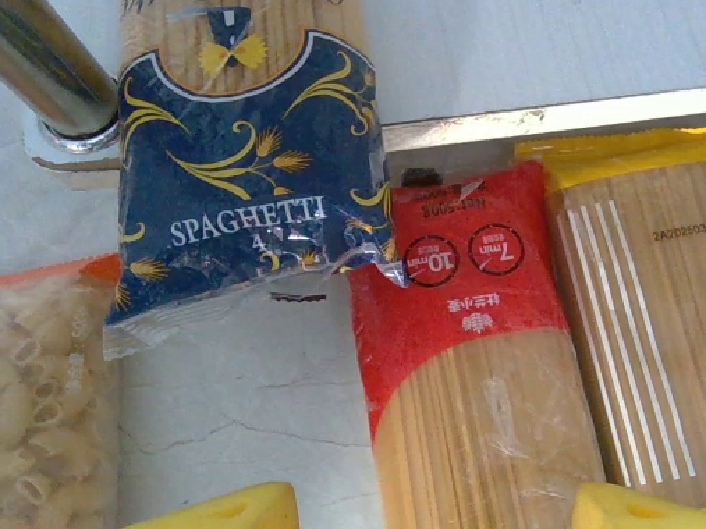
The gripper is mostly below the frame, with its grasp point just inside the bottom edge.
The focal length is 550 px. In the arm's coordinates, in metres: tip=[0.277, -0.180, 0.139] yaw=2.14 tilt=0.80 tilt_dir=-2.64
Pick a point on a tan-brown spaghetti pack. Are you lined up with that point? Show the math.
Tan-brown spaghetti pack: at (237, 153)
Spot straight below the gripper: (413, 509)
Gap right in the image: about -0.050 m
Gap up in the image: about 0.089 m
Image right, in the arm's axes = (cos(yaw), sin(yaw)) = (cos(2.14), sin(2.14)) = (-0.539, 0.842)
Image up, in the arm's axes = (-sin(yaw), cos(yaw)) = (-0.842, -0.539)
Move = gap right * image right + gap up * image up = -0.050 * (-0.539, 0.842) + 0.089 * (-0.842, -0.539) = (-0.048, -0.090) m
Goal = tip + move = (0.277, -0.180) + (-0.048, -0.090) = (0.229, -0.270) m
Length of the move = sqrt((-0.048)^2 + (-0.090)^2) = 0.102 m
Lined up (within 0.02 m)? 0.102 >= 0.02, so no
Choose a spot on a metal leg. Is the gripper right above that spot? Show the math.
Metal leg: at (49, 70)
Spot straight below the gripper: (413, 509)
Gap right in the image: about -0.103 m
Gap up in the image: about 0.115 m
Image right, in the arm's axes = (cos(yaw), sin(yaw)) = (cos(2.14), sin(2.14)) = (-0.539, 0.842)
Image up, in the arm's axes = (-sin(yaw), cos(yaw)) = (-0.842, -0.539)
Move = gap right * image right + gap up * image up = -0.103 * (-0.539, 0.842) + 0.115 * (-0.842, -0.539) = (-0.041, -0.149) m
Goal = tip + move = (0.277, -0.180) + (-0.041, -0.149) = (0.236, -0.329) m
Length of the move = sqrt((-0.041)^2 + (-0.149)^2) = 0.155 m
Lined up (within 0.02 m)? 0.155 >= 0.02, so no
